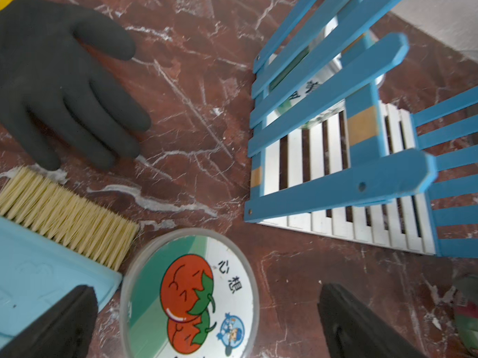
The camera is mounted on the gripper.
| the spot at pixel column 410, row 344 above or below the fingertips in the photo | below |
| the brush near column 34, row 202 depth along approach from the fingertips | 9 centimeters |
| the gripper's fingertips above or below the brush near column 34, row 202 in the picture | below |
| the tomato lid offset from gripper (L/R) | 1 centimeter left |
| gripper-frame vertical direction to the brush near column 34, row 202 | down |
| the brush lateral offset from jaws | 14 centimeters left |
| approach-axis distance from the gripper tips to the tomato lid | 3 centimeters |
